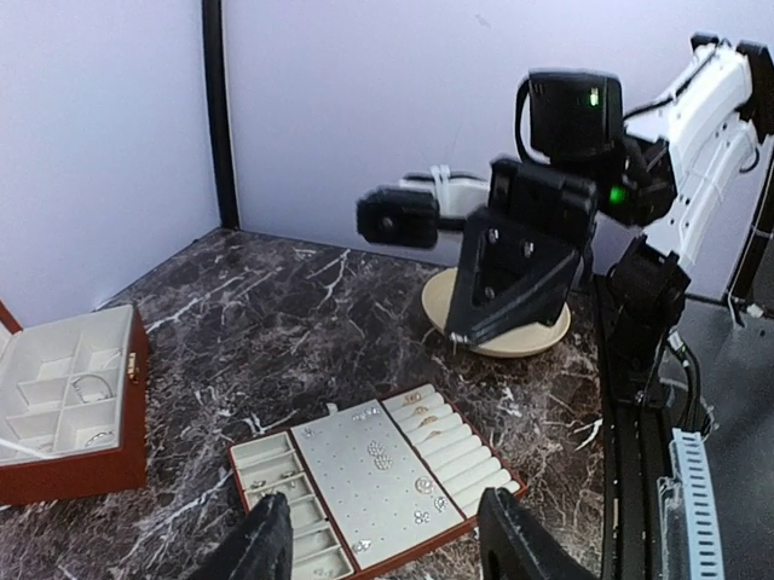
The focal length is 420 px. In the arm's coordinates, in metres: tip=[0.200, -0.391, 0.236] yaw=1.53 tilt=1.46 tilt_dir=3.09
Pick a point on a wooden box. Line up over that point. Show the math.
Wooden box: at (74, 373)
Going straight down, the gripper lands: below the picture
Offset right in the picture ≈ -0.340 m
Offset up in the picture ≈ 0.225 m
Picture right, in the arm's axes = (cos(yaw), sin(yaw)) = (cos(1.53), sin(1.53)) = (0.041, 0.999)
Picture up, in the arm's axes = (-sin(yaw), cos(yaw)) = (-0.999, 0.041)
Move = offset right · picture right + offset up · picture up = -0.340 · (0.041, 0.999) + 0.225 · (-0.999, 0.041) = (-0.239, -0.330) m
Target = tip + move = (0.200, -0.391) + (-0.239, -0.330) = (-0.039, -0.721) m
Length of the move = √((-0.239)² + (-0.330)²) = 0.407 m
Lined up already (within 0.02 m)? 0.407 ≥ 0.02, so no
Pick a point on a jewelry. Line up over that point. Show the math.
Jewelry: at (423, 483)
Going straight down, the gripper lands: below the picture
Offset right in the picture ≈ 0.038 m
Offset up in the picture ≈ 0.135 m
Picture right, in the arm's axes = (cos(yaw), sin(yaw)) = (cos(1.53), sin(1.53)) = (0.041, 0.999)
Picture up, in the arm's axes = (-sin(yaw), cos(yaw)) = (-0.999, 0.041)
Move = offset right · picture right + offset up · picture up = 0.038 · (0.041, 0.999) + 0.135 · (-0.999, 0.041) = (-0.133, 0.043) m
Target = tip + move = (0.200, -0.391) + (-0.133, 0.043) = (0.067, -0.348) m
Length of the move = √((-0.133)² + 0.043²) = 0.140 m
Lined up already (within 0.02 m)? 0.140 ≥ 0.02, so no
